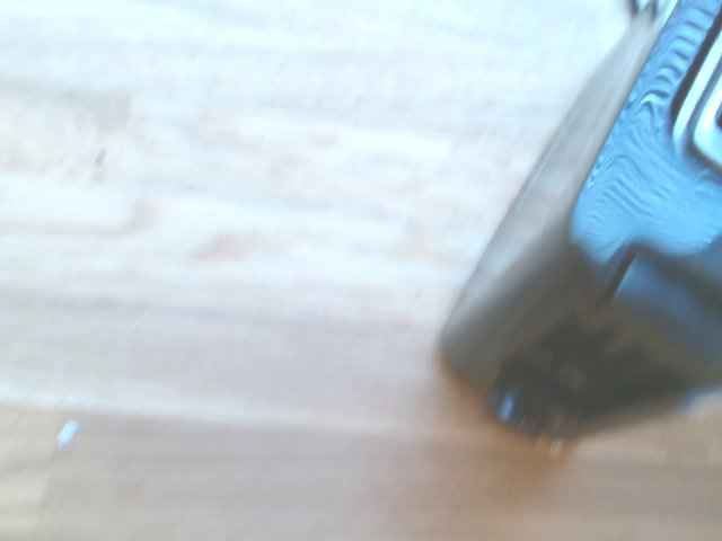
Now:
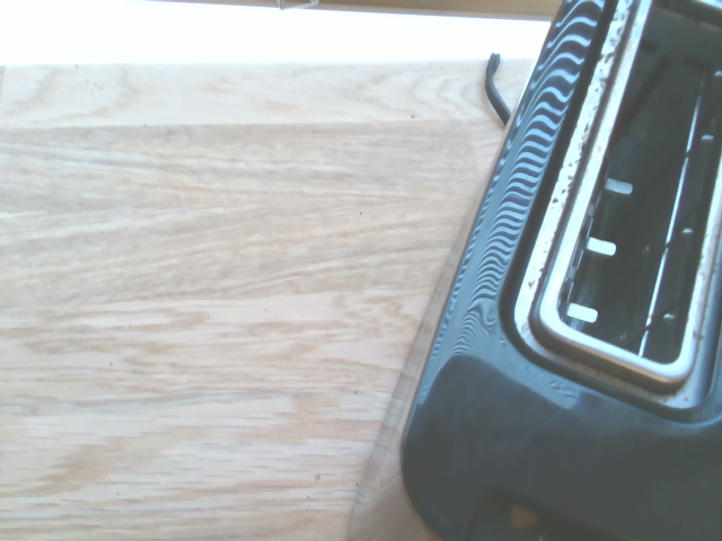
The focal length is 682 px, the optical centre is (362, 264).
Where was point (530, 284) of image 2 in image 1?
[689, 107]
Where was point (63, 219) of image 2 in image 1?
[220, 35]
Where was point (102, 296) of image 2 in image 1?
[249, 110]
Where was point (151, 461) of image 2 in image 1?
[281, 255]
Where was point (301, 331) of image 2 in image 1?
[419, 171]
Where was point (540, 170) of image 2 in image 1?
[710, 18]
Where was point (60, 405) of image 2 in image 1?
[209, 195]
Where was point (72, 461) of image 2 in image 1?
[216, 242]
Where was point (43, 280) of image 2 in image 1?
[200, 86]
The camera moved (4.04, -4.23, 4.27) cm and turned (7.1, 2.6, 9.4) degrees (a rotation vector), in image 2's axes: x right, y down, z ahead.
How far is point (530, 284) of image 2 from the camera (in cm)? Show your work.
Match in image 1: (689, 107)
Lens distortion: small
Corrected for the turn = (689, 107) rotated by (-7.1, -2.6, -9.4) degrees = (623, 150)
Parallax in y = 150 - 284 = -134 px
Pixels from centre = 150 - 264 = -114 px
Depth = (focal length * move down - pixels from centre * move ahead) / parallax = (682 * (-4.23) - (-114) * 4.27) / (-134) = (-2884.86 - (-486.78)) / (-134) = -2398.08 / (-134) = 17.9 cm
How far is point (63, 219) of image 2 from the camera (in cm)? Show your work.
Match in image 1: (220, 35)
Lens distortion: small
Corrected for the turn = (220, 35) rotated by (-7.1, -2.6, -9.4) degrees = (164, 151)
Parallax in x = 164 - 63 = 101 px
Pixels from centre = 164 - 362 = -198 px
Depth = (focal length * move right - pixels from centre * move ahead) / parallax = (682 * 4.04 - (-198) * 4.27) / 101 = (2755.28 - (-845.46)) / 101 = 3600.74 / 101 = 35.7 cm
